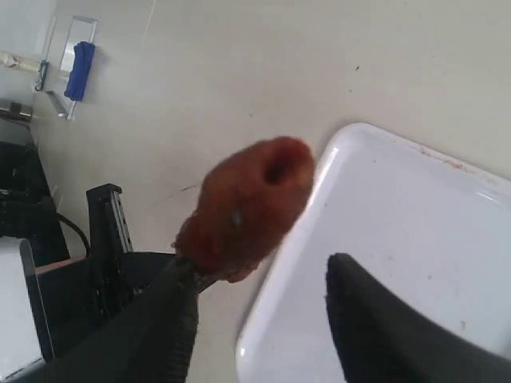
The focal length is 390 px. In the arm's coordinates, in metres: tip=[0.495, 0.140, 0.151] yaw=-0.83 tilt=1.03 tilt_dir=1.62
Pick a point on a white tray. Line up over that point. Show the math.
White tray: pixel (423, 219)
Where the gripper would land: (492, 280)
Error right in the image: about -0.038 m
Error up in the image: about 0.039 m
Image right, in the arm's axes = (cos(yaw), sin(yaw)) = (cos(-0.83), sin(-0.83)) = (0.675, -0.738)
Image up, in the arm's axes = (-sin(yaw), cos(yaw)) = (0.738, 0.675)
Move = error right * image right + error up * image up = -0.038 * (0.675, -0.738) + 0.039 * (0.738, 0.675) = (0.003, 0.054) m
Target = tip + move = (0.495, 0.140) + (0.003, 0.054) = (0.498, 0.194) m
Length of the move = sqrt(0.003^2 + 0.054^2) = 0.054 m
Lined up to begin with (within 0.02 m)? 0.054 >= 0.02, so no
